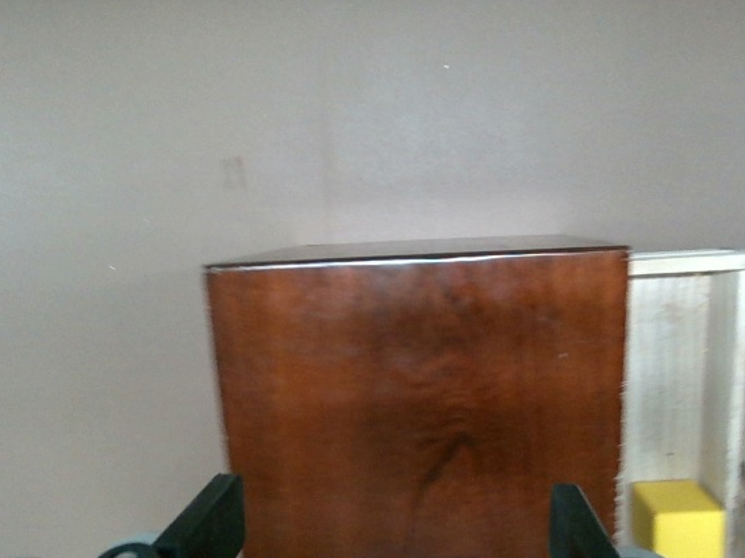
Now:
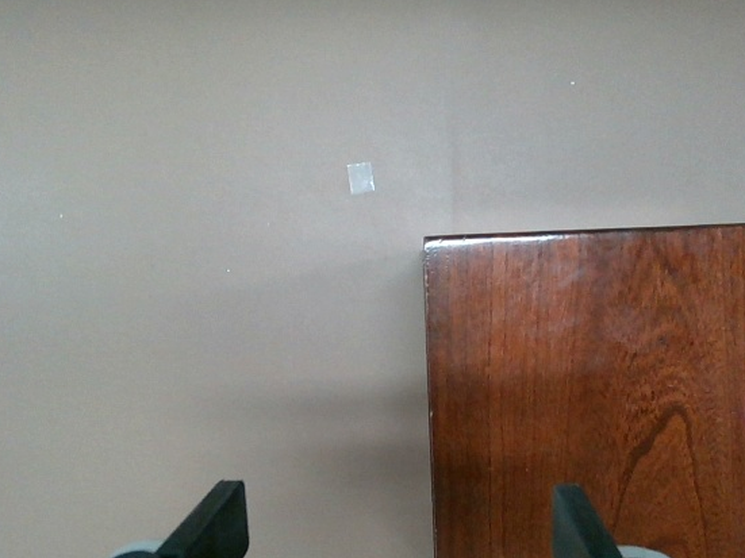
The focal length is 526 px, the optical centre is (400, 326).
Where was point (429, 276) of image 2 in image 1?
[211, 304]
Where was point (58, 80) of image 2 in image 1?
out of view
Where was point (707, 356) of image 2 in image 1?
[494, 386]
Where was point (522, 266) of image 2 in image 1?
[300, 295]
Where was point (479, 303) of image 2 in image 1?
[260, 332]
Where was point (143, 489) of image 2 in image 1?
[52, 472]
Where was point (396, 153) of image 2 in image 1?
[266, 146]
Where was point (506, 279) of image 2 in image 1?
[285, 307]
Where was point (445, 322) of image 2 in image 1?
[228, 350]
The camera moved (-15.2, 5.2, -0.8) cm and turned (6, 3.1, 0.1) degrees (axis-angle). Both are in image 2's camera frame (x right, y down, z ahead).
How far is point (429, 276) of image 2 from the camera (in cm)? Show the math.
Match in image 1: (211, 304)
Lens distortion: small
With the camera's turn undone = (211, 304) rotated by (-6, -3.1, -0.1) degrees = (178, 360)
Disparity in x = 178 − 429 = -251 px
Pixels from centre = 178 − 400 = -222 px
Depth = (focal length × move right − pixels from centre × move ahead) / disparity = (526 × (-15.2) − (-222) × (-0.8)) / (-251) = (-7995.2 − 177.6) / (-251) = -8172.8 / (-251) = 32.6 cm
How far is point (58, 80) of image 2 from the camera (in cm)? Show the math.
Match in image 1: out of view, so can't triangulate
Depth by eye ≈ 51.7 cm
